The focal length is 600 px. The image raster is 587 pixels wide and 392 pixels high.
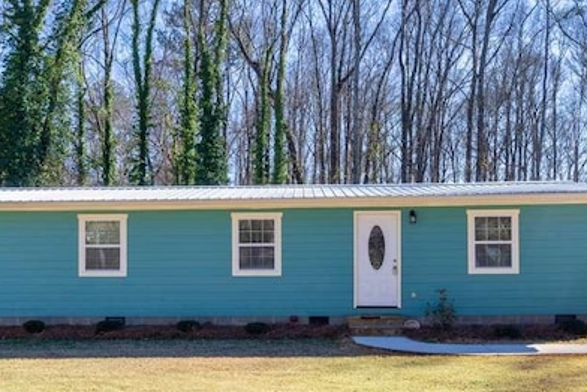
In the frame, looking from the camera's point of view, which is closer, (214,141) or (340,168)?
(214,141)

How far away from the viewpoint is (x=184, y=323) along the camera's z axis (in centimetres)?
1086

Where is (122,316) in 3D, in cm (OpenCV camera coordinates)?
(-331, 233, 1118)

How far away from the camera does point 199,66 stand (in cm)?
2517

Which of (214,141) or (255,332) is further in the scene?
(214,141)

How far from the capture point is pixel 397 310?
444 inches

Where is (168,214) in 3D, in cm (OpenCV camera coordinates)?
(-241, 36, 1133)

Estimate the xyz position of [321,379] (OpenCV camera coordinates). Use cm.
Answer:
(33, 222, 713)

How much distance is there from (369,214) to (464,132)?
20369 mm

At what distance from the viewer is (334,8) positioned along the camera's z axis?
89.3ft

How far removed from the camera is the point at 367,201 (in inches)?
440

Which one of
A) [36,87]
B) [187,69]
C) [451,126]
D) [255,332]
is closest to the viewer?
[255,332]

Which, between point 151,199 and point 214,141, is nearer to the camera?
point 151,199

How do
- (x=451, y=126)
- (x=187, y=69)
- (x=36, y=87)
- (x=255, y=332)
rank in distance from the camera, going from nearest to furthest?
(x=255, y=332) < (x=36, y=87) < (x=187, y=69) < (x=451, y=126)

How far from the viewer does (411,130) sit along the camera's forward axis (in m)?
27.6

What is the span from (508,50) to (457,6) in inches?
157

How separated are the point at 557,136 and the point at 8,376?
103 feet

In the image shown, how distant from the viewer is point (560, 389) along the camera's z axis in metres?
6.66

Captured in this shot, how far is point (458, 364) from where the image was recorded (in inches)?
322

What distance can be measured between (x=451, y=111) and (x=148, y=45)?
14.5m

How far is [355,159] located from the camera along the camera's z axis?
2607 cm

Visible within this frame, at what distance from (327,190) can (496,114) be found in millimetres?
20799

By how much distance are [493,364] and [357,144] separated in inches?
729
